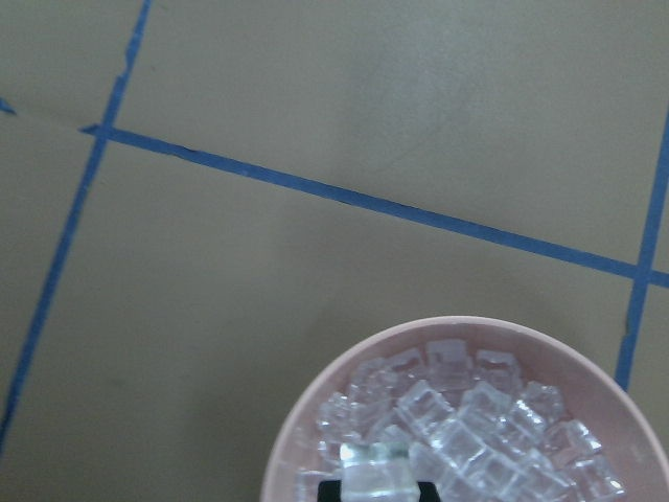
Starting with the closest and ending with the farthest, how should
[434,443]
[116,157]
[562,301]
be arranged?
[434,443], [562,301], [116,157]

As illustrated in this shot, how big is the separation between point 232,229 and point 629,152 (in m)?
0.293

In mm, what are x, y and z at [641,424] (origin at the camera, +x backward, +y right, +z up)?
(-232, 147, -84)

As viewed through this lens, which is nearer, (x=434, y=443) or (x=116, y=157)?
(x=434, y=443)

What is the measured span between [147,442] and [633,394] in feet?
1.096

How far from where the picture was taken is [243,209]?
35.5cm

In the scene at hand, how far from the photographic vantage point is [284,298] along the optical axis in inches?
13.58

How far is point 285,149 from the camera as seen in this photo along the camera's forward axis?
0.360 m

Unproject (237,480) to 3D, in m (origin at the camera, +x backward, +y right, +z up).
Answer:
(-0.329, -0.067, -0.157)

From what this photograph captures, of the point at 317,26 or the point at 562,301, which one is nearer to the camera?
the point at 562,301

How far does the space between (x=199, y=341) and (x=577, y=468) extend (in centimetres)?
25.0

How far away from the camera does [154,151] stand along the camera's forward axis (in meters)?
0.364

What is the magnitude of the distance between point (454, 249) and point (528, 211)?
2.35 inches

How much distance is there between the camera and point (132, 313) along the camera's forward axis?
0.348 metres

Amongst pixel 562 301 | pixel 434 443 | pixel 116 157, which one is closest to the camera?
pixel 434 443

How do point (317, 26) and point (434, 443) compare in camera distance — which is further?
point (317, 26)

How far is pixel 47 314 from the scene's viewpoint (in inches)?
13.79

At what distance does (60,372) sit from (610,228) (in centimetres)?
40.5

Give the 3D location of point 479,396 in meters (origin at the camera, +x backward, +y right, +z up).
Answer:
(-0.275, 0.082, -0.084)

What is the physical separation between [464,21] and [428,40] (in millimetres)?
31

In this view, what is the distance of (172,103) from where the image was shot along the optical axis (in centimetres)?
36.8

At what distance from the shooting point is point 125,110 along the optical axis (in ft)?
1.210

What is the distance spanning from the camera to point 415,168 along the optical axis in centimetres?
35.4
